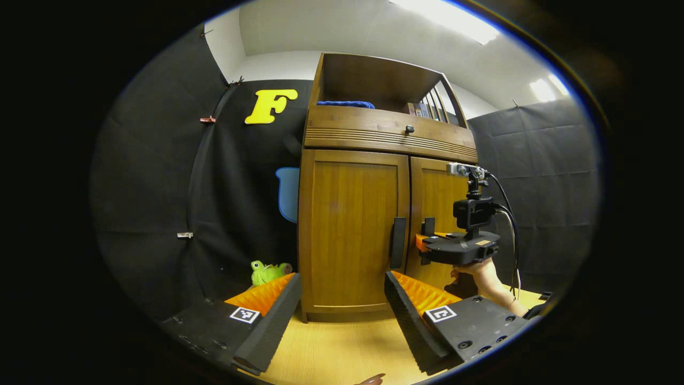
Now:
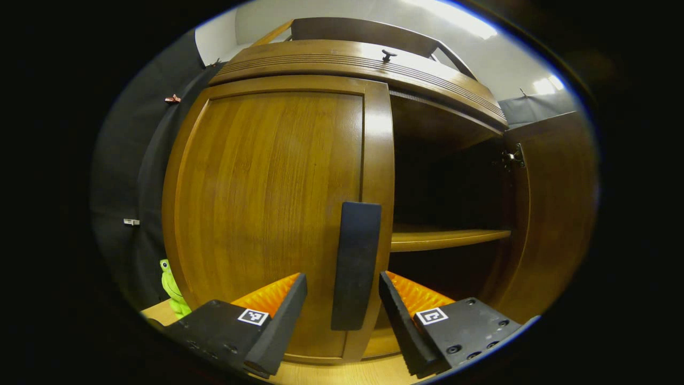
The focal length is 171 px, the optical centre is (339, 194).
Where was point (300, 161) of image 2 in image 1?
[374, 199]
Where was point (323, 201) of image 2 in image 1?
[383, 213]
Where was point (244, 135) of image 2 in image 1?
[348, 187]
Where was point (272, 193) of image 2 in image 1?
[364, 212]
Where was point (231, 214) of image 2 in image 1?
[346, 221]
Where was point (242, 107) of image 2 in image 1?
[342, 171]
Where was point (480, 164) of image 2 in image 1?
hidden
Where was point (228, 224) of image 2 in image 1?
[345, 225]
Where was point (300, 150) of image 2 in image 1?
[373, 194]
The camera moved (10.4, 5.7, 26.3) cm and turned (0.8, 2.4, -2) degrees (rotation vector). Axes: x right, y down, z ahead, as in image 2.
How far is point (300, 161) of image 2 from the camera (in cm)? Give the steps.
In image 1: (374, 199)
Lens distortion: small
With the camera's turn undone = (374, 199) rotated by (-0.8, -2.4, 2) degrees = (366, 202)
Shift in x = 366 - 300 = 66 px
Pixels from centre = 366 - 339 = 27 px
Depth = (focal length · move right - pixels from centre · move ahead) / shift = (171 · 10.4 - 27 · 26.3) / 66 = (1778.4 - 710.1) / 66 = 1068.3 / 66 = 16.2 cm
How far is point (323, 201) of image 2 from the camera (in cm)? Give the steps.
In image 1: (383, 213)
Lens distortion: small
With the camera's turn undone = (383, 213) rotated by (-0.8, -2.4, 2) degrees = (375, 217)
Shift in x = 375 - 323 = 52 px
Pixels from centre = 375 - 339 = 36 px
Depth = (focal length · move right - pixels from centre · move ahead) / shift = (171 · 10.4 - 36 · 26.3) / 52 = (1778.4 - 946.8) / 52 = 831.6 / 52 = 16.0 cm
